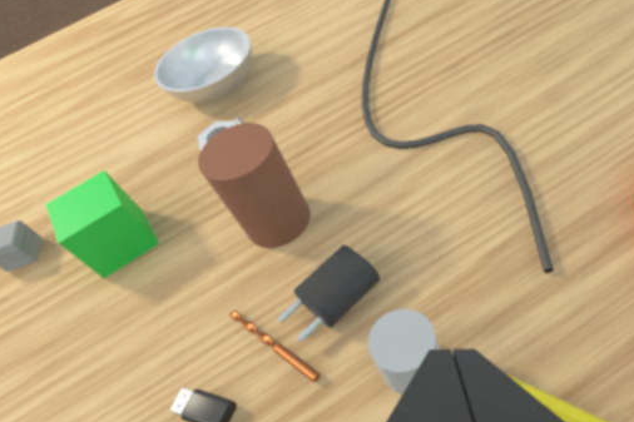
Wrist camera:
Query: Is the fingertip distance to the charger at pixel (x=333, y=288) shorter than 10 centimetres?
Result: no
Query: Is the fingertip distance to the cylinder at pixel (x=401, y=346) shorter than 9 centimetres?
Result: no
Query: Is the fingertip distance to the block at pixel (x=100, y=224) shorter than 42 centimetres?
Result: yes
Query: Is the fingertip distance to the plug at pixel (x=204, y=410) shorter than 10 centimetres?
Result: no
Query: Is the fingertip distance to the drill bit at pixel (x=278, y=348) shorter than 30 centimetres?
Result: yes
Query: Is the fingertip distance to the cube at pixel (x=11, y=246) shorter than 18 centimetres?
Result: no
